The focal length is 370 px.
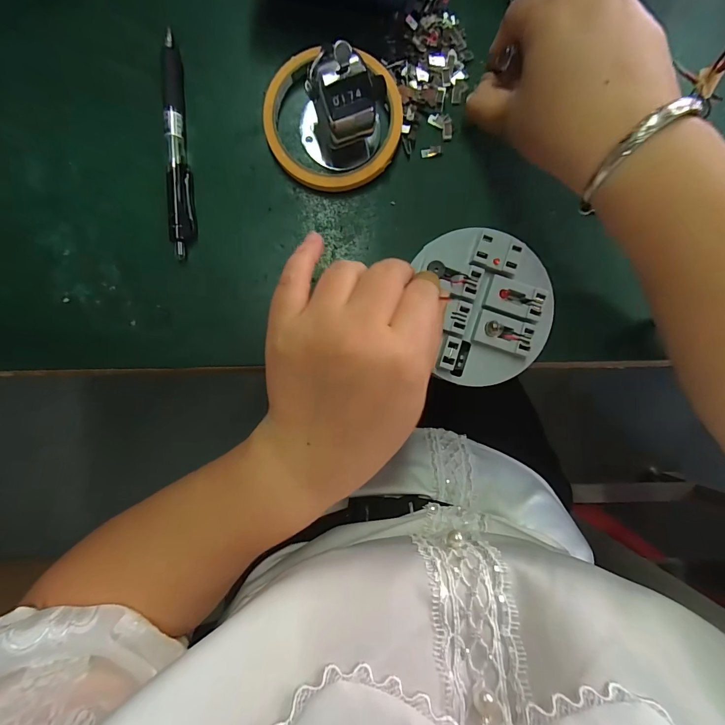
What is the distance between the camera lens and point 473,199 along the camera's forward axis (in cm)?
26.0

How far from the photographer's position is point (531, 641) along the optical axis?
0.173 metres

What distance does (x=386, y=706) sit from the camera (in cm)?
14.1

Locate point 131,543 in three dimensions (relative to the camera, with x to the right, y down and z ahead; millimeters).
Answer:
(-140, 110, 228)

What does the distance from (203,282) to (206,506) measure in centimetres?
14.2

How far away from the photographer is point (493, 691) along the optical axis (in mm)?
167

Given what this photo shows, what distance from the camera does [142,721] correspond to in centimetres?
13.4

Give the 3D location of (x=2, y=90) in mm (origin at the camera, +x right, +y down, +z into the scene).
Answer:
(-240, -181, 250)

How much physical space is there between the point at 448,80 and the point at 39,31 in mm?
279

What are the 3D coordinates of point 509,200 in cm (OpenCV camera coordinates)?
(10.2, -11.3, 26.0)

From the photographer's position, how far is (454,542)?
0.207 metres

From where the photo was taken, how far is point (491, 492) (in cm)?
31.7

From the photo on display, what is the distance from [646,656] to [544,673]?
1.72 inches

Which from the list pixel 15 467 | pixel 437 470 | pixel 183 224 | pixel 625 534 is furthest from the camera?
pixel 15 467

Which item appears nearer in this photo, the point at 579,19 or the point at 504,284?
the point at 579,19

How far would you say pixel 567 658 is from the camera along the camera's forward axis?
0.162m

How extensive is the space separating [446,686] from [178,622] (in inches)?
5.76

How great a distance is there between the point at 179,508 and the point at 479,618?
0.173 m

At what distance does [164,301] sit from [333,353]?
0.147 m

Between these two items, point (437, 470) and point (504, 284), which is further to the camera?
point (437, 470)

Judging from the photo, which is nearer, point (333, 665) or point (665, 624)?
point (333, 665)

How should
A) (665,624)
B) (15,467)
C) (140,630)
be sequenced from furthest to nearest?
(15,467), (140,630), (665,624)

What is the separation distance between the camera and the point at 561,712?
0.473ft
